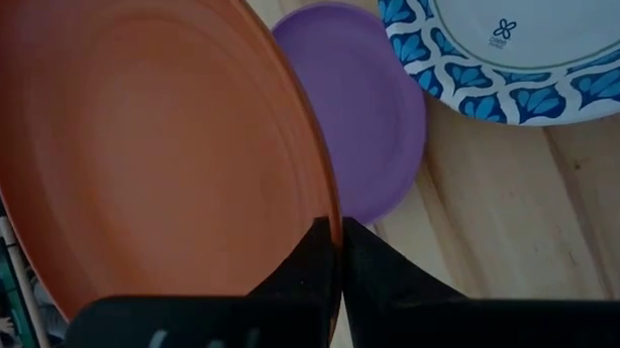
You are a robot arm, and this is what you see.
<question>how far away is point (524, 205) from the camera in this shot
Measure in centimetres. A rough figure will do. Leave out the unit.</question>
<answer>22</answer>
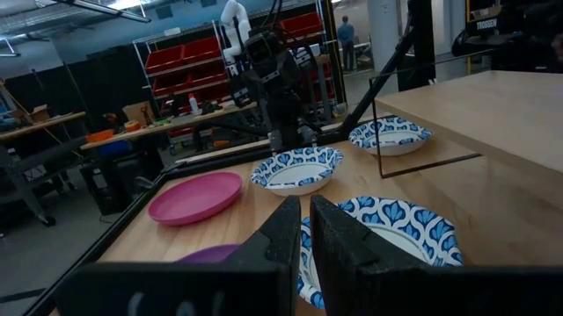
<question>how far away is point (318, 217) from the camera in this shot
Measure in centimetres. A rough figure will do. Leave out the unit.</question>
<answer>9</answer>
